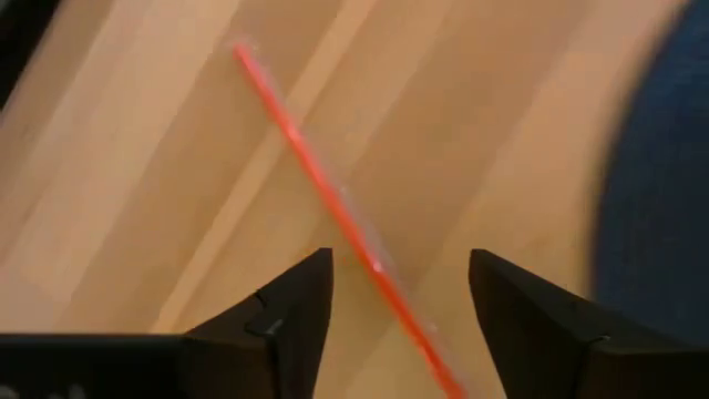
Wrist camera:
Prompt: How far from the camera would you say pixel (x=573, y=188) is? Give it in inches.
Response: About 6 in.

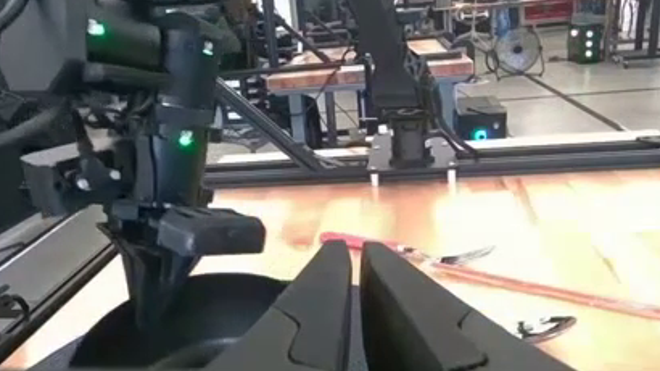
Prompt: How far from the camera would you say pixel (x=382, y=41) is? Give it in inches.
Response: About 25 in.

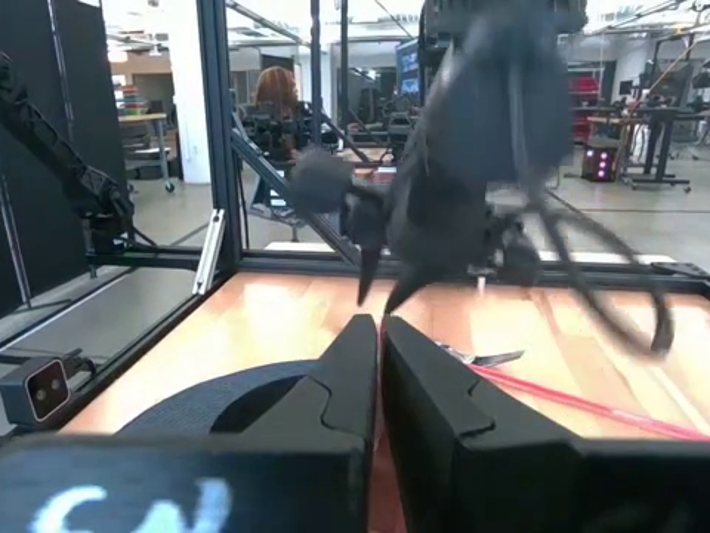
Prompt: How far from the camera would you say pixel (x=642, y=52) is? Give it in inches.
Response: About 180 in.

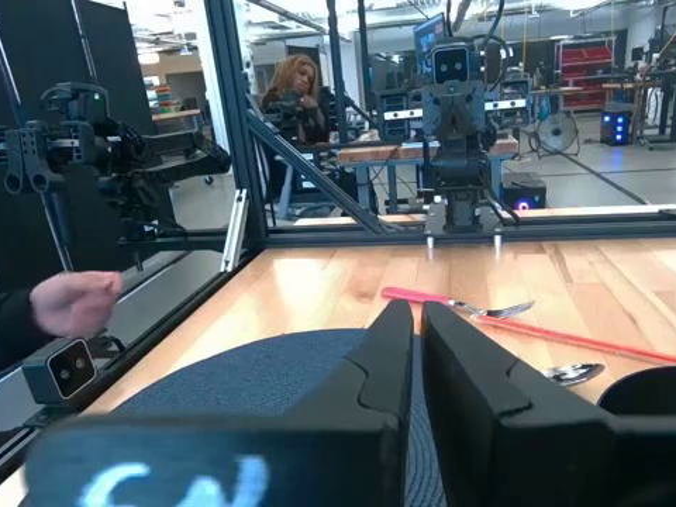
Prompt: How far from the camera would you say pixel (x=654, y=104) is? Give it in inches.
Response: About 172 in.

